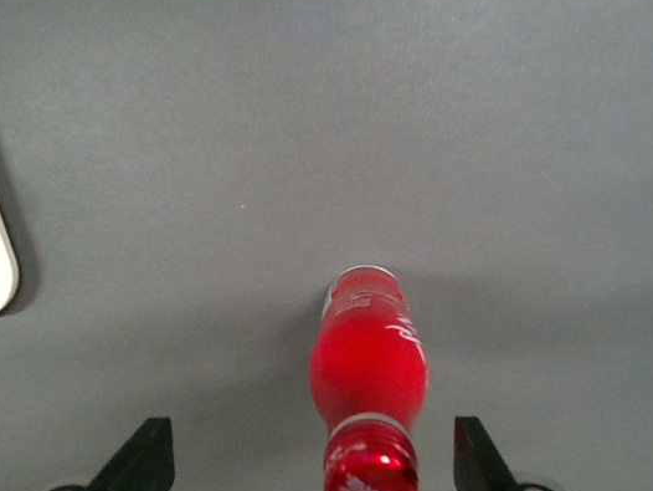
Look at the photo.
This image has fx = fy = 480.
what depth is point [442, 332] at
I need it in cm.
=> 30.4
Looking at this photo, what's the depth of point [466, 353] (cm)?
=> 30.6
Report the point-to-point distance between point [466, 353] and point [641, 122]. I need it in cm.
=> 17.5
Report the depth value at point [306, 417]. I need it in cm.
=> 31.6
At what distance from the camera does point [226, 123] appear (cm)?
=> 28.7
In this picture, how far from the camera is point [479, 146] (cm)?
=> 28.5
Give me the depth of point [641, 122]. I need it in cm.
=> 28.0
